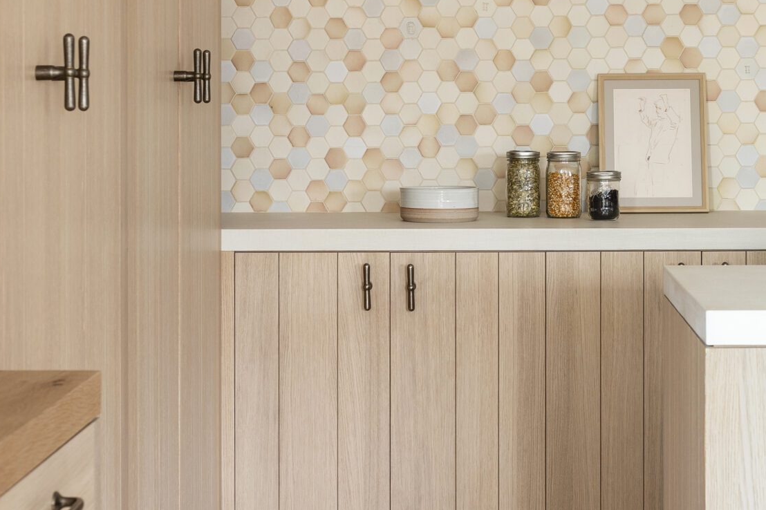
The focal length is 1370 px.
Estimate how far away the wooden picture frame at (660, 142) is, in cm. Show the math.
Endpoints: (651, 73), (651, 211)
True span: about 37.3 cm
Apparent span = 211 - 73 = 138 px
Distance = focal length * true span / apparent span = 1370 * 37.3 / 138 = 370.3 cm
